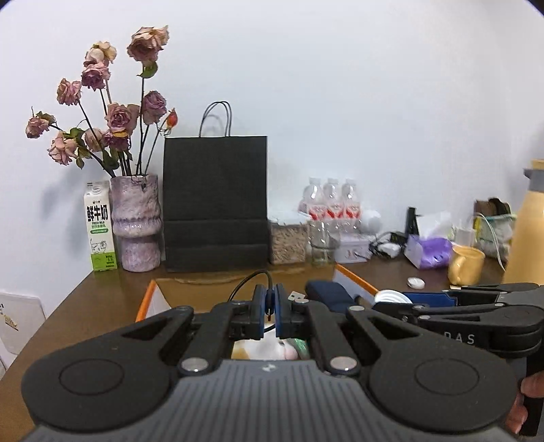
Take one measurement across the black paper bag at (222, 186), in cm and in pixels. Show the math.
Real span ≈ 24.7 cm
Endpoints: (163, 188), (266, 186)
Span in the image = √((266 − 163)² + (188 − 186)²) = 103 px
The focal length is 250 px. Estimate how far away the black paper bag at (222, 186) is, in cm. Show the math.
Depth = focal length × real span / span in the image = 250 × 24.7 / 103 = 60.0 cm
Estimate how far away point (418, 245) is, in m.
0.616
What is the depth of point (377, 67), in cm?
70.5
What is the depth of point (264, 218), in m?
0.615
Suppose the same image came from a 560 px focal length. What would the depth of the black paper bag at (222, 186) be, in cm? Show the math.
Depth = focal length × real span / span in the image = 560 × 24.7 / 103 = 134.3 cm
